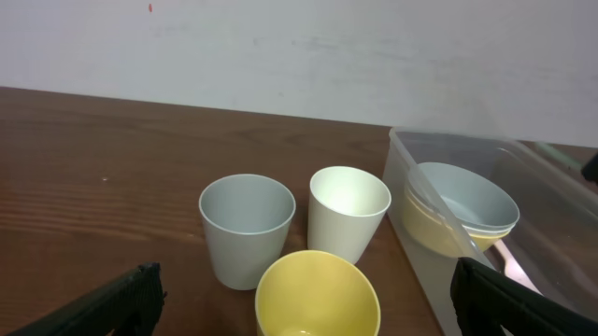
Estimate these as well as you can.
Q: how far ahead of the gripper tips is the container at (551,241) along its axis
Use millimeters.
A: 197 mm
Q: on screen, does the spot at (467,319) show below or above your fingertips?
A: below
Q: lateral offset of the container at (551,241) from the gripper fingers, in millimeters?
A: right by 281 mm
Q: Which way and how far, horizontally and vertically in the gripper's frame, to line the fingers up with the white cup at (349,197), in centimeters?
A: right by 5.1 cm, then down by 9.7 cm
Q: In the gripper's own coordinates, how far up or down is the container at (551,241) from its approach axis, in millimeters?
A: down by 149 mm
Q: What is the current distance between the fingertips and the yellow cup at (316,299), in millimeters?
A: 145 mm
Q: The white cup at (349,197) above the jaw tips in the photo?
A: yes
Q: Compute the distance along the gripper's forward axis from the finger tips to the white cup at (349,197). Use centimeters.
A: 20.5 cm
